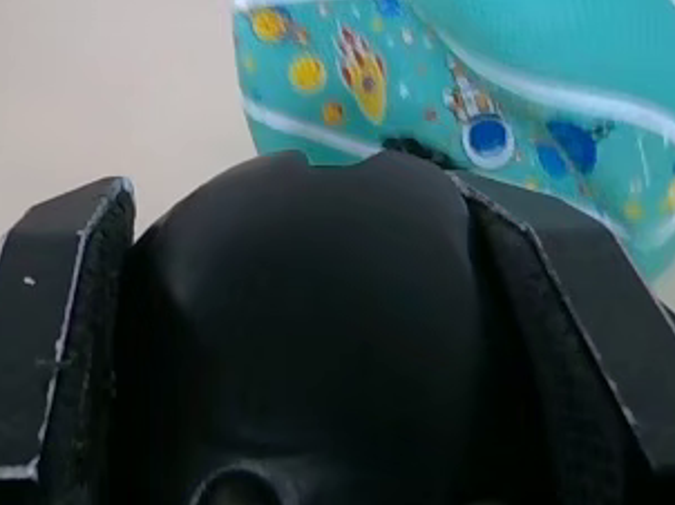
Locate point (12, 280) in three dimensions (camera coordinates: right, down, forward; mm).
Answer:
(-26, 2, 68)

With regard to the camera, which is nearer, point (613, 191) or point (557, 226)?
point (557, 226)

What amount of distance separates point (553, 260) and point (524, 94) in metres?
0.221

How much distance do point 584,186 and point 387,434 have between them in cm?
22.4

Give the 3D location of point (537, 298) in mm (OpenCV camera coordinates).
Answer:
(16, 3, 74)

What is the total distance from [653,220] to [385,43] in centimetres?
10.5

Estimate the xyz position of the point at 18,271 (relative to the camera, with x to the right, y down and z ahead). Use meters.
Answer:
(-0.026, 0.002, 0.070)

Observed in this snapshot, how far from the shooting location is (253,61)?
1.078ft

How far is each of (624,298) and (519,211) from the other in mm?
14

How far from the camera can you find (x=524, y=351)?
7.6 centimetres

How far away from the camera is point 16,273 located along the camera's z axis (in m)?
0.069

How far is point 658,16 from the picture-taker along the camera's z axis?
0.261 m

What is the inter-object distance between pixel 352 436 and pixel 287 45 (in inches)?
10.66

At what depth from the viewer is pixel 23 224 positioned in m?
0.077

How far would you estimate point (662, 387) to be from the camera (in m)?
0.065

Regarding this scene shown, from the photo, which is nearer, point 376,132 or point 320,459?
point 320,459

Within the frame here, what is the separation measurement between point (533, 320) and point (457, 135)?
23.6 cm

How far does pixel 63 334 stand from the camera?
0.210 ft

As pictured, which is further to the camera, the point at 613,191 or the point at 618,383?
the point at 613,191

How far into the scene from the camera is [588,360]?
66mm

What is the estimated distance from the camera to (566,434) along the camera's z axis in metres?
0.069
